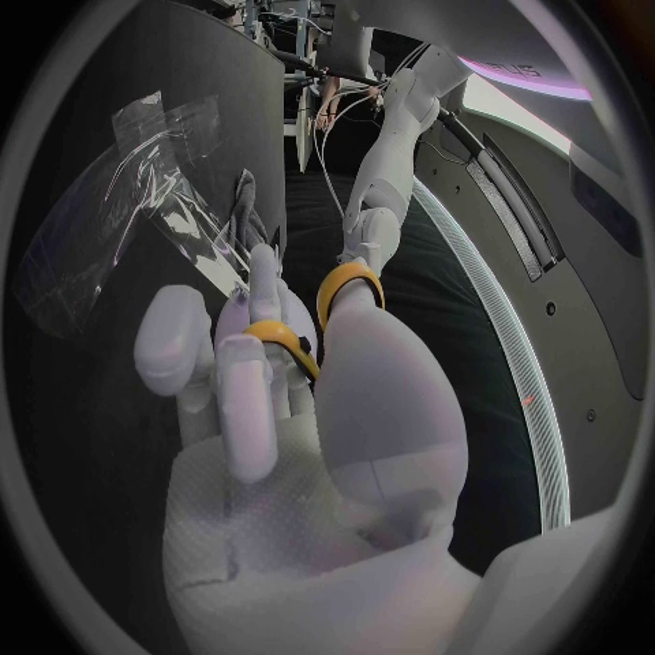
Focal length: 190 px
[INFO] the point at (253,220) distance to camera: 325 mm
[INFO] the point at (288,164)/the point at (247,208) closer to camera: the point at (247,208)
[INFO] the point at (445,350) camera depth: 1005 mm
